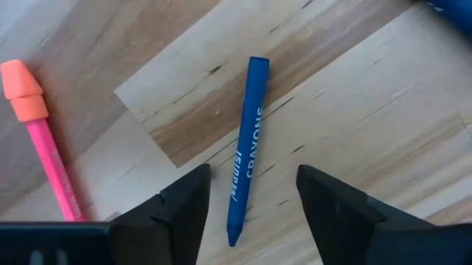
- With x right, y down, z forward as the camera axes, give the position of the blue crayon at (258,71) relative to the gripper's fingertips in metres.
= (-0.002, -0.044, -0.018)
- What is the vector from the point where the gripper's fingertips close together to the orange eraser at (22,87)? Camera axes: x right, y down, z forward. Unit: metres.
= (-0.097, -0.038, -0.014)
